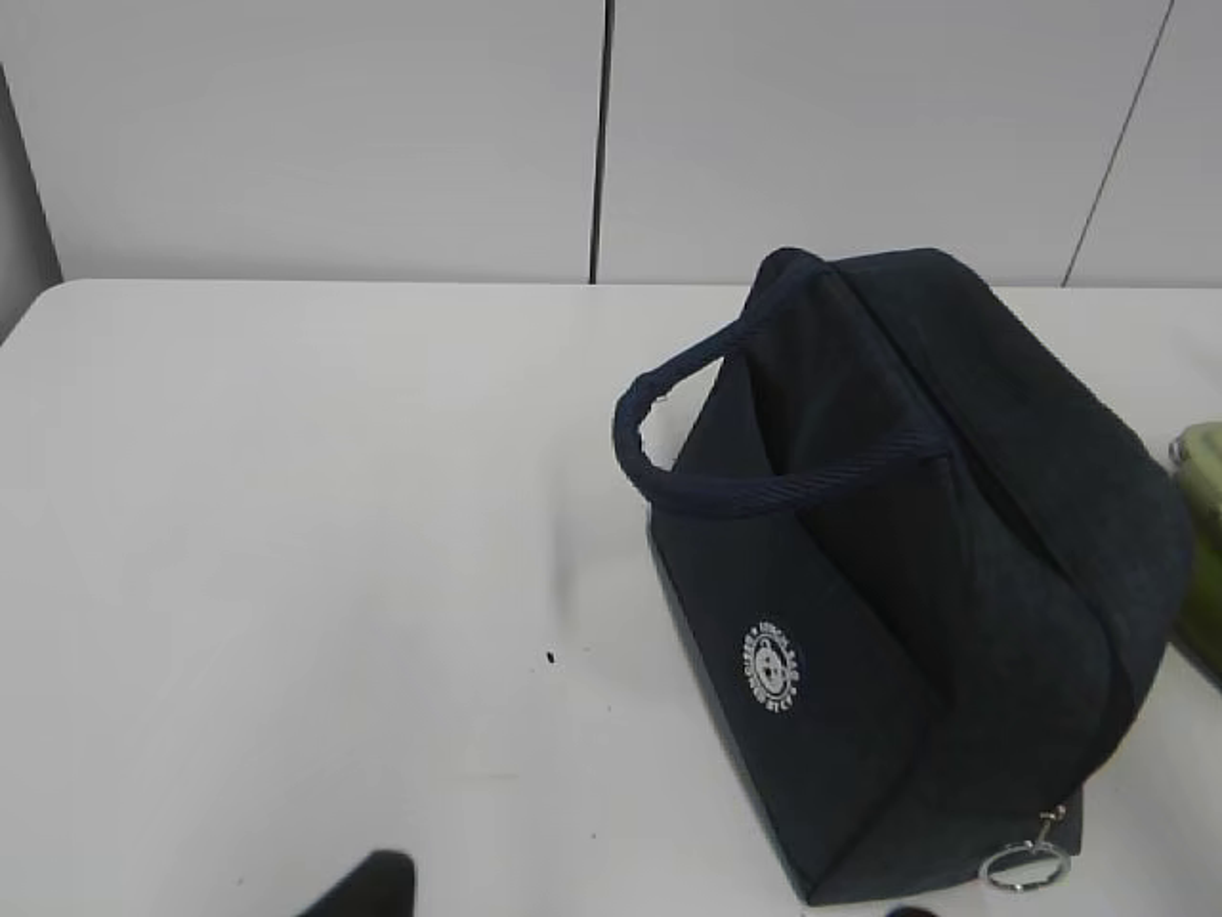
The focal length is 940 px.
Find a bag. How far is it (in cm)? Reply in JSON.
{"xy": [917, 574], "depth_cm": 29.6}
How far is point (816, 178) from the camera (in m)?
0.643
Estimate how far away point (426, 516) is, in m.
0.479
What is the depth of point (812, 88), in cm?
60.3
